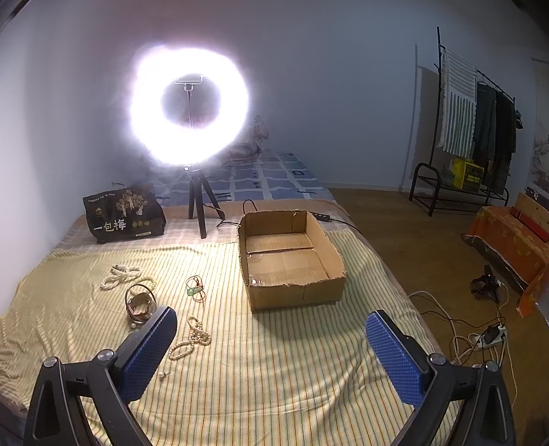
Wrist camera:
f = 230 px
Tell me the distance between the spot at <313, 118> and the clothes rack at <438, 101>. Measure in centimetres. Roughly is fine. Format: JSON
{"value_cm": 109}
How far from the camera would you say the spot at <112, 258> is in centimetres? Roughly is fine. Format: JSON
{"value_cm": 47}
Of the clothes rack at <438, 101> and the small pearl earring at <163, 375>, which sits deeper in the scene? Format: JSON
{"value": "clothes rack"}
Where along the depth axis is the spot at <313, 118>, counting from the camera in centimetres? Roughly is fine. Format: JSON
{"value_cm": 171}
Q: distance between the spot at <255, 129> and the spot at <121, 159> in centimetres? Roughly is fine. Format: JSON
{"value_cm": 76}
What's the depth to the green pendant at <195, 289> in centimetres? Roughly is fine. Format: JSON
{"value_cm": 40}
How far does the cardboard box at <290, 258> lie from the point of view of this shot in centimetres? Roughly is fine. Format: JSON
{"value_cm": 49}
